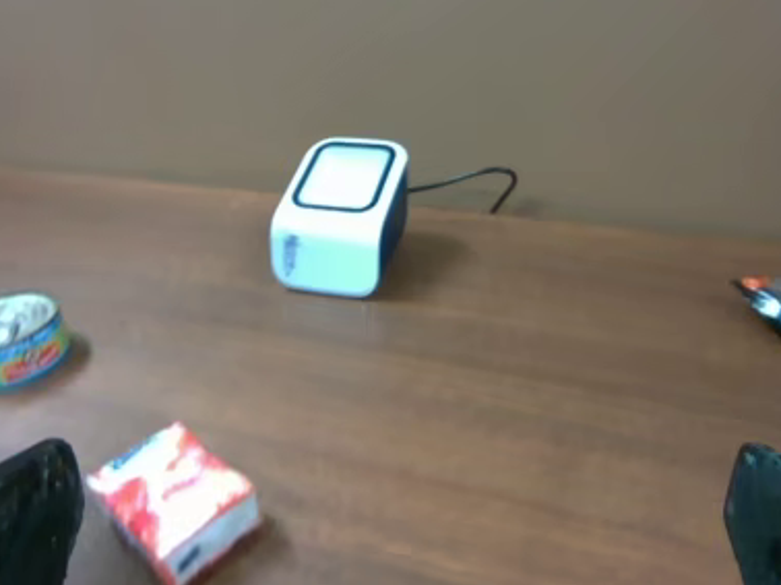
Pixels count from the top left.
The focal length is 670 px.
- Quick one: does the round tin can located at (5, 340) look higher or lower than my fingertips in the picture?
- higher
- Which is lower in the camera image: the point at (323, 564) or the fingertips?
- the point at (323, 564)
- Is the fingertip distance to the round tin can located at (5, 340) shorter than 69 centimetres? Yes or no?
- yes
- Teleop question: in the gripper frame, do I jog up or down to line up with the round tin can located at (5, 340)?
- down
